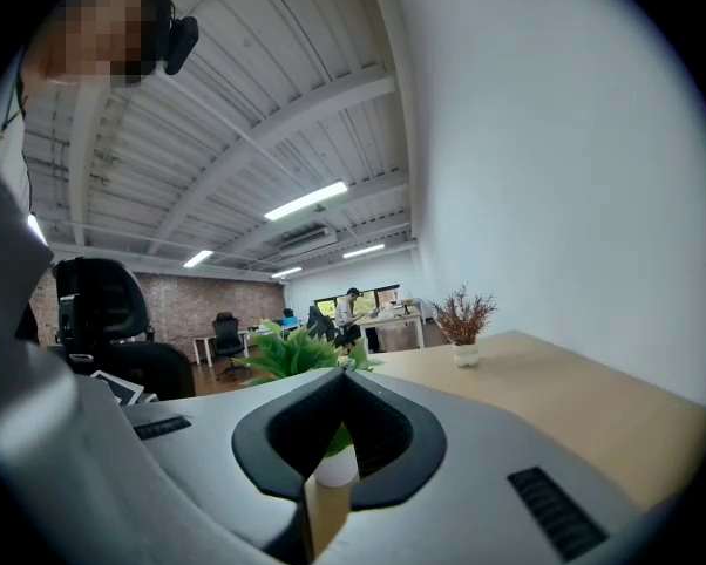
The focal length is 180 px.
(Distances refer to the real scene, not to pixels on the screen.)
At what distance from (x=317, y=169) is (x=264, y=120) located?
1081 mm

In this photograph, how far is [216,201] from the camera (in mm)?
2361

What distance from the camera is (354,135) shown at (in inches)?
73.07

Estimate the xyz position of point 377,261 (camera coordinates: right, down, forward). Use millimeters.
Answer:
(673, -572, 4891)

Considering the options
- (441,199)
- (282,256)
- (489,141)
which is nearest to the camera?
(489,141)

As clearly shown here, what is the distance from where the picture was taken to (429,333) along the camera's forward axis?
367.7cm

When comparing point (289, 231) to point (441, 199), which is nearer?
point (441, 199)

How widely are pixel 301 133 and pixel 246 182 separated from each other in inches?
45.85

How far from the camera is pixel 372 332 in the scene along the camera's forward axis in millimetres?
2554

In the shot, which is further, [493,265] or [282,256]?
[282,256]

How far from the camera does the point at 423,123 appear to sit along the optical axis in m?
1.282

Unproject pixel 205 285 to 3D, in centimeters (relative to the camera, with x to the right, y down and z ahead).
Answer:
(-409.3, 11.0, 407.4)

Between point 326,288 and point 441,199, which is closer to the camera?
point 441,199

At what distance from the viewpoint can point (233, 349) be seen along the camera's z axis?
2936 mm

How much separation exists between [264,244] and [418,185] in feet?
12.605

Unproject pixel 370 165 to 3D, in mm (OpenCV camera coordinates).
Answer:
(277, -1833, 2468)

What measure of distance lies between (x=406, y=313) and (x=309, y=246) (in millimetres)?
2938

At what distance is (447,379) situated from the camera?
501 mm

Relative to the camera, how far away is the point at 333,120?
1.580 meters

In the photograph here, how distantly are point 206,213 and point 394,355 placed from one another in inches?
148.41

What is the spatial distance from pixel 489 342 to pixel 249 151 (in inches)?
101.56

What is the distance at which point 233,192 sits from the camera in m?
2.331

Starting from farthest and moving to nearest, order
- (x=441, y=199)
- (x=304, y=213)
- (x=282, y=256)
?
(x=282, y=256) > (x=304, y=213) > (x=441, y=199)
